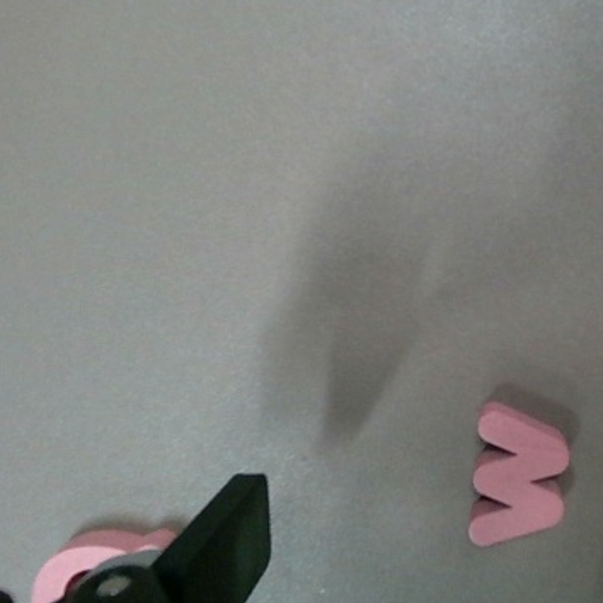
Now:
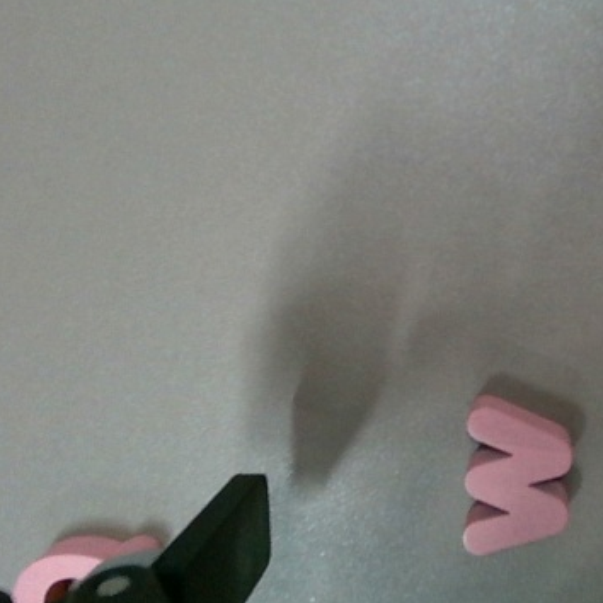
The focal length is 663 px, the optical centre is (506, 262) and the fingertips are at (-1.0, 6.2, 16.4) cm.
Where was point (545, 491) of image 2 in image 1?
[545, 488]
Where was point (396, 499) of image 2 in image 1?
[403, 494]
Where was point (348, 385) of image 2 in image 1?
[355, 384]
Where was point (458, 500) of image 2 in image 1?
[463, 496]
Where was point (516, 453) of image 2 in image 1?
[520, 453]
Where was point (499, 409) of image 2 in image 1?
[504, 413]
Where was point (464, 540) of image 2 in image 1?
[469, 532]
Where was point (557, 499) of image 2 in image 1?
[556, 496]
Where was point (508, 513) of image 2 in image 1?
[510, 507]
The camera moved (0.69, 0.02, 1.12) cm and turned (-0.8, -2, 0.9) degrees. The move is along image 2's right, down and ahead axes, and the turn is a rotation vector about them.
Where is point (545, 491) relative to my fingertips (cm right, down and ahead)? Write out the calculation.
Match in image 1: (545, 488)
Lens distortion: small
With the camera's turn undone = (545, 488) rotated by (0.8, 2, -0.9) degrees = (572, 478)
Shift in x = 572 − 545 = 27 px
Pixels from centre = 572 − 506 = 66 px
Depth = (focal length × move right − pixels from centre × move ahead) / shift = (663 × 0.69 − 66 × 1.12) / 27 = (457.47 − 73.92) / 27 = 383.55 / 27 = 14.2 cm
Right of the camera = (x − centre x) × depth / focal length = (545 − 506) × 14.2 / 663 = 0.8 cm
Down from the camera = (y − centre y) × depth / focal length = (491 − 262) × 14.2 / 663 = 4.9 cm
From the fingertips = (right, down, depth) − fingertips = (0.8, 4.9, 14.2) − (-1.0, 6.2, 16.4) = (1.8, -1.3, -2.2) cm
Between the fingers? maybe
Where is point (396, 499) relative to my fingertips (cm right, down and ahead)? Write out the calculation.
Match in image 1: (403, 494)
Lens distortion: small
With the camera's turn undone = (403, 494) rotated by (0.8, 2, -0.9) degrees = (431, 484)
Shift in x = 431 − 396 = 35 px
Pixels from centre = 431 − 506 = -75 px
Depth = (focal length × move right − pixels from centre × move ahead) / shift = (663 × 0.69 − (-75) × 1.12) / 35 = (457.47 − (-84)) / 35 = 541.47 / 35 = 15.5 cm
Right of the camera = (x − centre x) × depth / focal length = (396 − 506) × 15.5 / 663 = -2.6 cm
Down from the camera = (y − centre y) × depth / focal length = (499 − 262) × 15.5 / 663 = 5.5 cm
From the fingertips = (right, down, depth) − fingertips = (-2.6, 5.5, 15.5) − (-1.0, 6.2, 16.4) = (-1.6, -0.7, -0.9) cm
Between the fingers? yes
